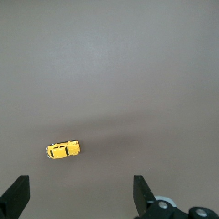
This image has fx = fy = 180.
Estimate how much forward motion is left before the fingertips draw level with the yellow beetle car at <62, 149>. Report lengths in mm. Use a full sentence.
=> Projected onto the approach axis, the distance from the fingertips to the yellow beetle car at <62, 149> comes to 390 mm.
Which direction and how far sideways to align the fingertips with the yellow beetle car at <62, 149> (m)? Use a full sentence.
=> To line the gripper up with the yellow beetle car at <62, 149>, it needs to move 0.087 m to the left.
